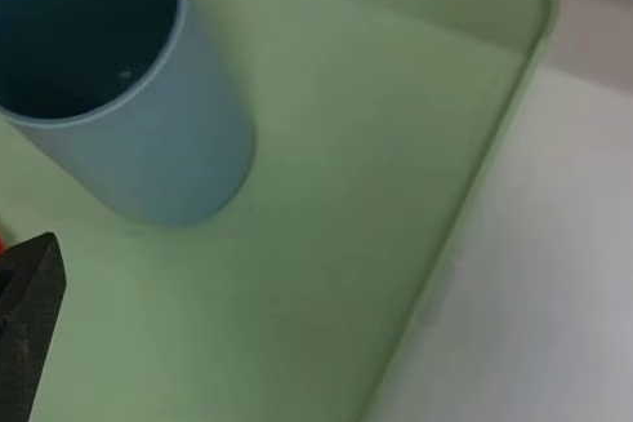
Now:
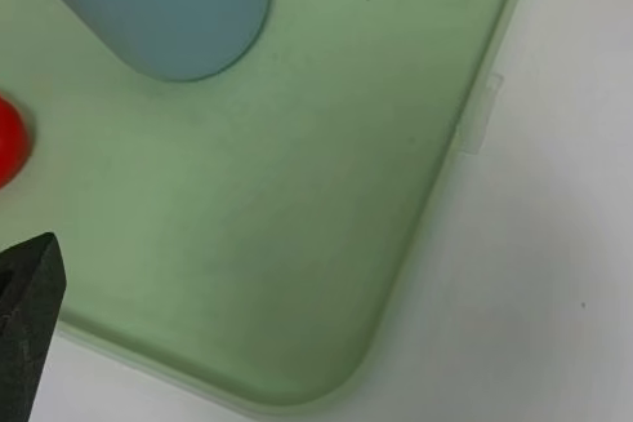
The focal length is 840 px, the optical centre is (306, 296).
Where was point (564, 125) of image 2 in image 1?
[522, 302]
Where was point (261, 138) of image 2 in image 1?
[237, 287]
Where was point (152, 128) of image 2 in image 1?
[133, 266]
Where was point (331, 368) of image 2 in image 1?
out of view
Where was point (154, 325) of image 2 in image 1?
out of view
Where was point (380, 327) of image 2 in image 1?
out of view
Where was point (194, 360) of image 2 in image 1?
out of view
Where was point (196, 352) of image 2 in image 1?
out of view
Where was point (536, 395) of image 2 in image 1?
out of view
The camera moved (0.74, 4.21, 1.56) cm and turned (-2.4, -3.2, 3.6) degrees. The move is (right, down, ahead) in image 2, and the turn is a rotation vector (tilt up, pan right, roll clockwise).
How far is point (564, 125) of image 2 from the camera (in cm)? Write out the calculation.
Match in image 1: (522, 302)
Lens distortion: small
Without the rotation = (522, 302) rotated by (2.4, 3.2, -3.6) degrees = (572, 251)
Parallax in y = 251 − 125 = 126 px
Pixels from centre = 251 − 296 = -45 px
Depth = (focal length × move down − pixels from centre × move ahead) ÷ parallax = (840 × 4.21 − (-45) × 1.56) ÷ 126 = (3536.4 − (-70.2)) ÷ 126 = 3606.6 ÷ 126 = 28.6 cm
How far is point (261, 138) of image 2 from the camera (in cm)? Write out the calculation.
Match in image 1: (237, 287)
Lens distortion: small
Without the rotation = (237, 287) rotated by (2.4, 3.2, -3.6) degrees = (282, 255)
Parallax in y = 255 − 138 = 117 px
Pixels from centre = 255 − 296 = -41 px
Depth = (focal length × move down − pixels from centre × move ahead) ÷ parallax = (840 × 4.21 − (-41) × 1.56) ÷ 117 = (3536.4 − (-63.96)) ÷ 117 = 3600.36 ÷ 117 = 30.8 cm
